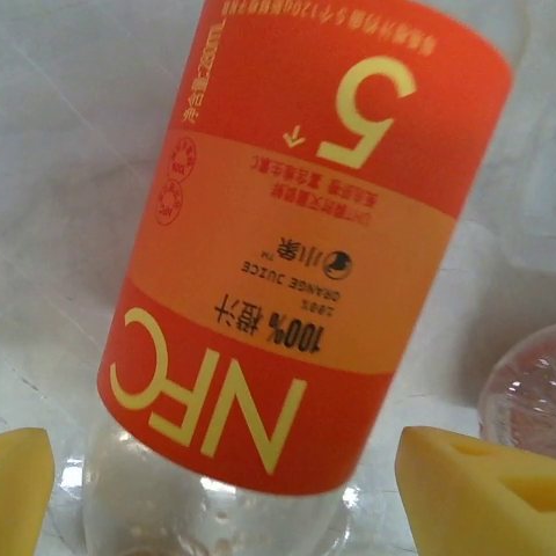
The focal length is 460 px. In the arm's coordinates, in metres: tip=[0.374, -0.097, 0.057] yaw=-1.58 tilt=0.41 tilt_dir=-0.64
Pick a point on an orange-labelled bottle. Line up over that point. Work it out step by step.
Orange-labelled bottle: pixel (308, 255)
Spot straight below the gripper: (224, 451)
Offset right in the picture ≈ 0.007 m
Offset up in the picture ≈ 0.041 m
Picture right, in the arm's axes = (cos(yaw), sin(yaw)) = (cos(-1.58), sin(-1.58)) = (-0.009, -1.000)
Picture up, in the arm's axes = (-sin(yaw), cos(yaw)) = (1.000, -0.009)
Move = offset right · picture right + offset up · picture up = 0.007 · (-0.009, -1.000) + 0.041 · (1.000, -0.009) = (0.041, -0.007) m
New position = tip + move = (0.374, -0.097) + (0.041, -0.007) = (0.415, -0.104) m
Distance to move = √(0.041² + (-0.007)²) = 0.042 m
Lined up to begin with (within 0.02 m)? 0.042 ≥ 0.02, so no
